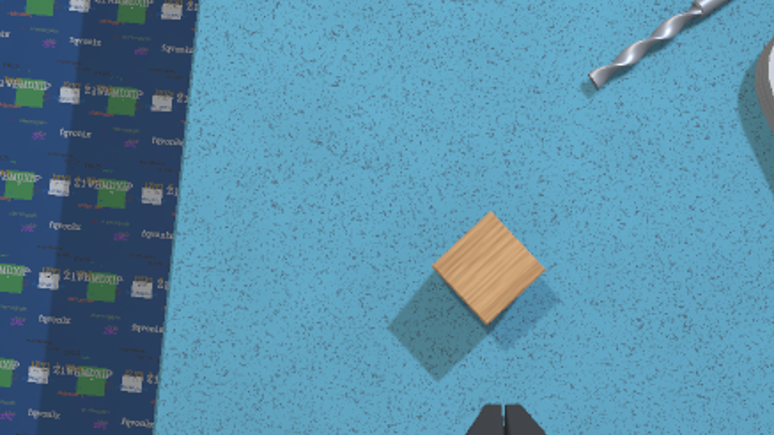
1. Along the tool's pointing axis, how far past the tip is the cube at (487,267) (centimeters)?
9.4 centimeters
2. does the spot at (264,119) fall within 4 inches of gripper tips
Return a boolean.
False
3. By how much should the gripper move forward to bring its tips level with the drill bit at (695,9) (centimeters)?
15.7 centimeters
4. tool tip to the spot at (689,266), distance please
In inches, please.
5.8 inches
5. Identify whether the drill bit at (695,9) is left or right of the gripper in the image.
Right
